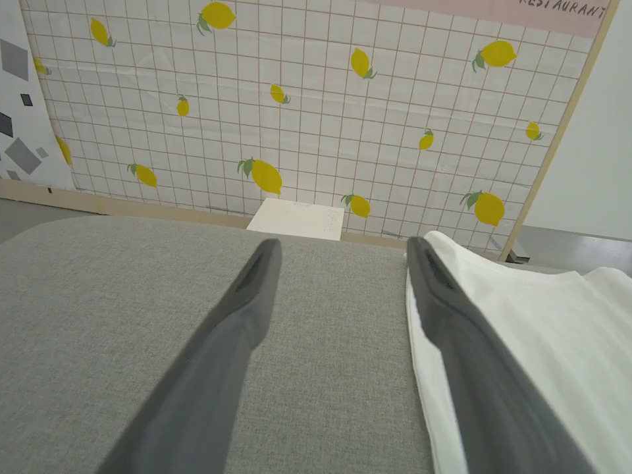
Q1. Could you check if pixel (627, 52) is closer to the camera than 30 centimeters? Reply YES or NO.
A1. NO

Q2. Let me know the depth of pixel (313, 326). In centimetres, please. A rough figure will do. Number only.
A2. 26

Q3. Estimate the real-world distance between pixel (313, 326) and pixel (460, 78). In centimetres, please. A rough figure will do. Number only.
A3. 67

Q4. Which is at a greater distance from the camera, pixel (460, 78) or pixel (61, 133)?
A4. pixel (61, 133)

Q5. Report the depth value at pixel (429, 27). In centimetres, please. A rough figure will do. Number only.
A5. 63

